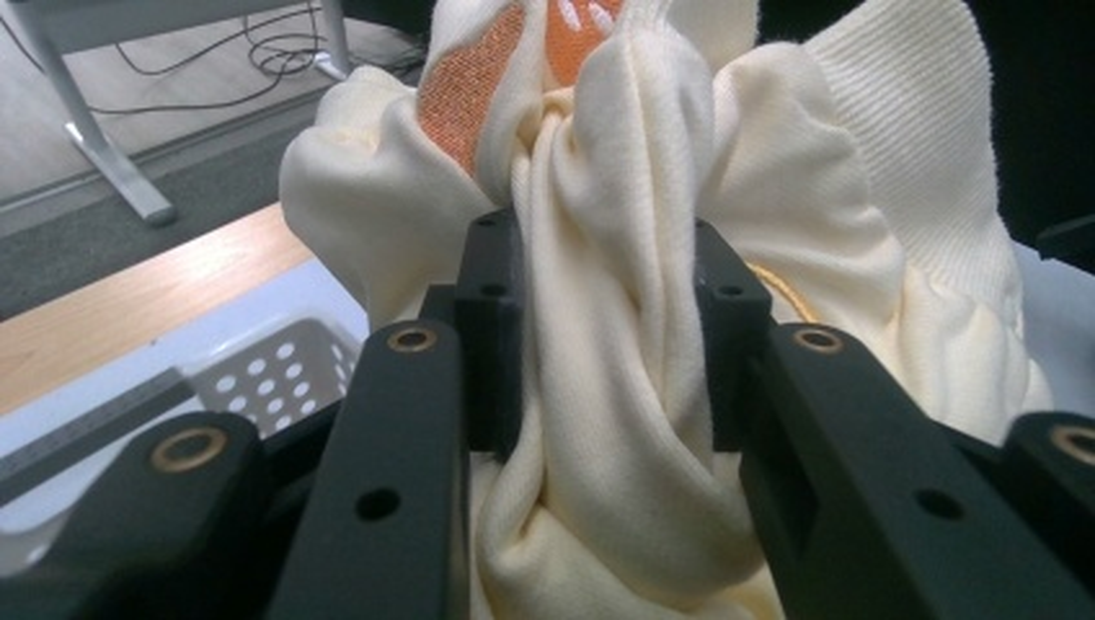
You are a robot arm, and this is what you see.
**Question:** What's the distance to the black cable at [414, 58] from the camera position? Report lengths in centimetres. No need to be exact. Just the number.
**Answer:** 189

